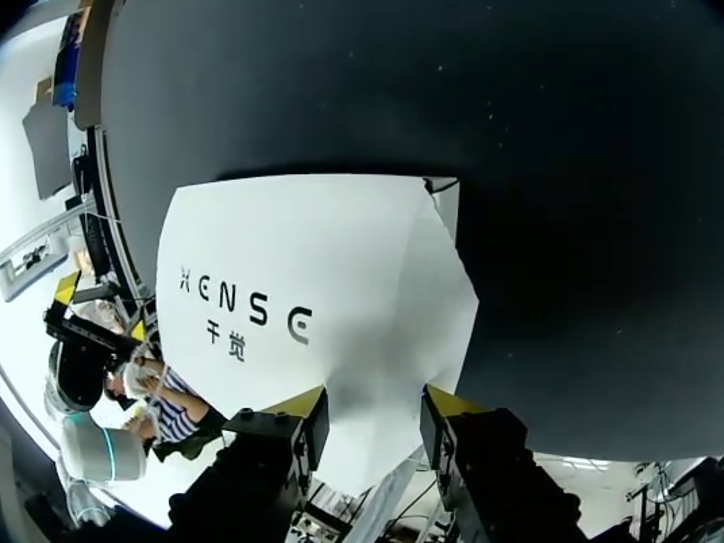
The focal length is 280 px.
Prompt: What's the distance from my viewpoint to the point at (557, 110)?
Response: ~8.3 centimeters

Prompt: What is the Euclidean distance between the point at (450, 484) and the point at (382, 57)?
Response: ~17.4 centimeters

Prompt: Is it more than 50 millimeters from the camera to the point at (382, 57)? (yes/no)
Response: Yes

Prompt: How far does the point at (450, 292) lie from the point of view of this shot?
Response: ~11.3 centimeters

